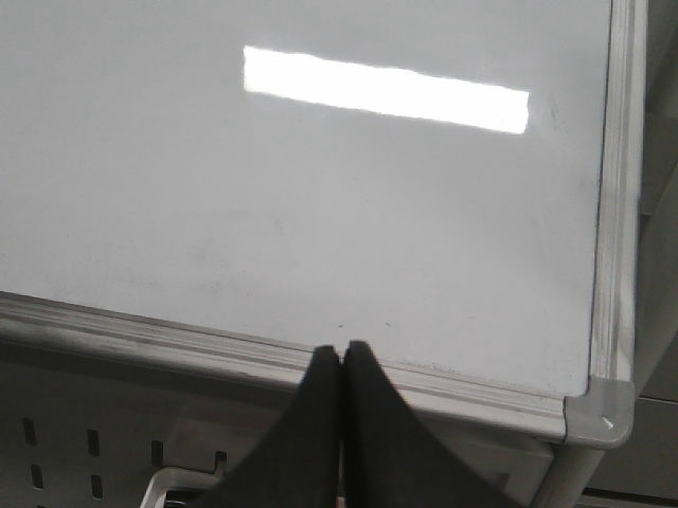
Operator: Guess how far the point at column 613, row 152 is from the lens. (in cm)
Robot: Maybe 26.4 cm.
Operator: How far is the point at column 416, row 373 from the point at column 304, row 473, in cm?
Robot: Approximately 17.7 cm.
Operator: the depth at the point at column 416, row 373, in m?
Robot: Approximately 0.238 m.
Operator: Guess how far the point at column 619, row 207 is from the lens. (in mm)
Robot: Looks like 258 mm.
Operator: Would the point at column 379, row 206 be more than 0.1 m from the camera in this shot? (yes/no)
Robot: Yes.
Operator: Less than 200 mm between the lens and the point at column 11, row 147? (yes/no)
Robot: No.
